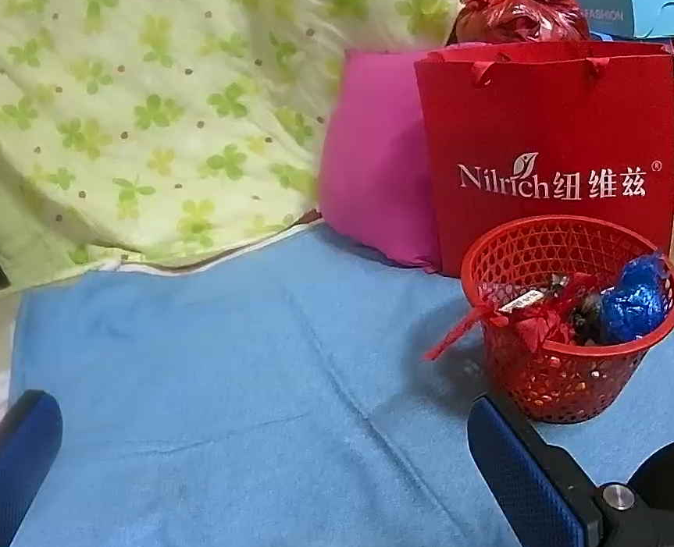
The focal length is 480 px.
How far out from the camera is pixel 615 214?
0.536 m

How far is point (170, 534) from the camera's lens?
1.373 ft

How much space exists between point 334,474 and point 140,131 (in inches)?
39.65

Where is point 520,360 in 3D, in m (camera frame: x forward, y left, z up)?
(0.423, -0.175, -0.082)

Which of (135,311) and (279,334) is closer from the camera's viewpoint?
(279,334)

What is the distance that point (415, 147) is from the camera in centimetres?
73.6

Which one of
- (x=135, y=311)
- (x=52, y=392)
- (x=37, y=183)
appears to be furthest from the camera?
(x=37, y=183)

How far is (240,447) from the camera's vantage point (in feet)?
1.713

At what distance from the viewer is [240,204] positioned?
113.3 cm

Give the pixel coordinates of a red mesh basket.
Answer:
[568,374]

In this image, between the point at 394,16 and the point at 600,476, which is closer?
the point at 600,476

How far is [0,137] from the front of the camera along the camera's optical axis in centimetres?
94.5

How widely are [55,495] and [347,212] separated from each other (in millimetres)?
673

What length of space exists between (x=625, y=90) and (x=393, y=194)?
0.412 metres

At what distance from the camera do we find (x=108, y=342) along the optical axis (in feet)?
2.548

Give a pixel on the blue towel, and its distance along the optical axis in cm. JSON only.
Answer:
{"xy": [263, 424], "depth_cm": 55.0}

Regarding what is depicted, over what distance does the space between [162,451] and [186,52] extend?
1003mm

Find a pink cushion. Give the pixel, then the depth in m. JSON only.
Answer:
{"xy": [372, 159], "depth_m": 0.790}

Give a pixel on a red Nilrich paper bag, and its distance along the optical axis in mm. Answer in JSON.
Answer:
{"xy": [548, 159], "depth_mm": 529}

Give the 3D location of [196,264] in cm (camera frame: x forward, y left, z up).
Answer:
(102.7, 31.0, 2.0)

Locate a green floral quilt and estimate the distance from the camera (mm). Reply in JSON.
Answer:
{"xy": [185, 34], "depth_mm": 1093}

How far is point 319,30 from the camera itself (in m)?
0.971
